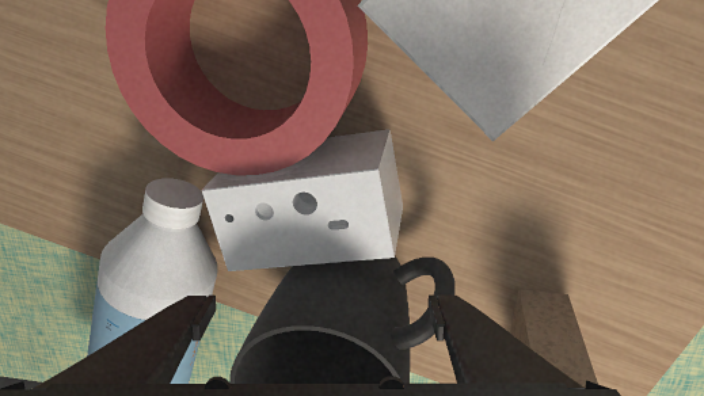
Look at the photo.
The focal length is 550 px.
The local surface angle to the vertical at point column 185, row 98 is 0°.
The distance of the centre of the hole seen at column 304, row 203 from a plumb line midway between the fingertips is 3.2 cm.
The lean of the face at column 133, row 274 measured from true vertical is 57°.
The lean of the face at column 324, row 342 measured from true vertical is 7°.
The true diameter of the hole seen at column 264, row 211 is 0.9 cm.
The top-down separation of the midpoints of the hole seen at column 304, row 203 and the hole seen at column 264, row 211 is 2.1 cm.
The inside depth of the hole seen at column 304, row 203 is 1.2 cm.
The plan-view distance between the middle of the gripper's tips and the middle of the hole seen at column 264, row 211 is 5.2 cm.
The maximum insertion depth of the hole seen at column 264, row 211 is 0.3 cm.
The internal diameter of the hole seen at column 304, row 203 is 1.2 cm.
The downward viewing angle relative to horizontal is 63°.
